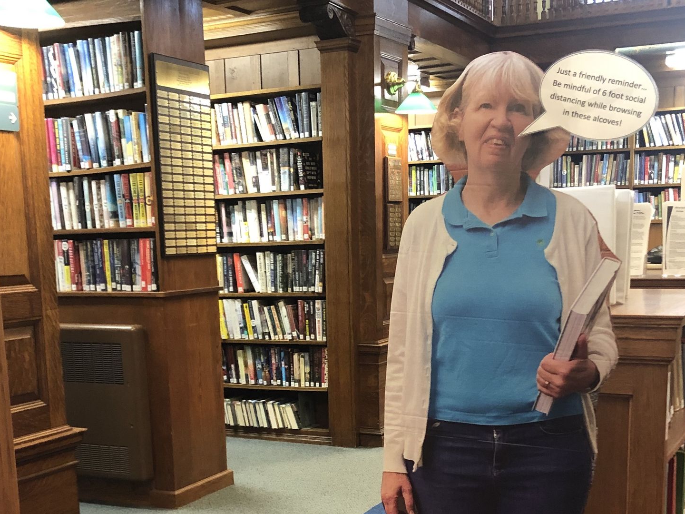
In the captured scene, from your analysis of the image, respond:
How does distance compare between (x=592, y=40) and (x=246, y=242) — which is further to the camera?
(x=592, y=40)

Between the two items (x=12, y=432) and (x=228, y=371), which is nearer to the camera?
(x=12, y=432)

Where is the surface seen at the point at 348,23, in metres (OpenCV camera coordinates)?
(0.03, -1.27, 3.63)

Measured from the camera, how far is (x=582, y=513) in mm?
1128

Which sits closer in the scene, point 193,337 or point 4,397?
point 4,397

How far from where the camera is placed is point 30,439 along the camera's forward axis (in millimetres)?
2470

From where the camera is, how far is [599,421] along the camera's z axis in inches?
57.2

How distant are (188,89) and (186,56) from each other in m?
0.16

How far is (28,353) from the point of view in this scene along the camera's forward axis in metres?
2.50

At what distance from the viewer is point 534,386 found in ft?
3.44

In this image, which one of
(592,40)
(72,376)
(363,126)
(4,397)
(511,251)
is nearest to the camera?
(511,251)

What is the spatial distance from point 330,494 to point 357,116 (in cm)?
201

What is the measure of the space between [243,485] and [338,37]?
2413mm

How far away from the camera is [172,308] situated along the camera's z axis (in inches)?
121

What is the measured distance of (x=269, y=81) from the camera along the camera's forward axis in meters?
4.09

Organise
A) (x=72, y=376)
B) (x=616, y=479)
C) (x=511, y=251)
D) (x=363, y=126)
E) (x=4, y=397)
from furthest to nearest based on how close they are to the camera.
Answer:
(x=363, y=126) > (x=72, y=376) > (x=4, y=397) > (x=616, y=479) > (x=511, y=251)

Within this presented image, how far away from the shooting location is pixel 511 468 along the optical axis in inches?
42.4

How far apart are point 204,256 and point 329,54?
1357 millimetres

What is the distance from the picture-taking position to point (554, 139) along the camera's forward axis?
1.07 metres

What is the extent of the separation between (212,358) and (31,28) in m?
1.65

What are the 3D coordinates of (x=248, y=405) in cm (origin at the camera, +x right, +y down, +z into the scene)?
(-59, 93, 419)

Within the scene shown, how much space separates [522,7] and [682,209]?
3367 millimetres

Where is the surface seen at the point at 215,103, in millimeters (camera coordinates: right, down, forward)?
(-793, -954, 4176)
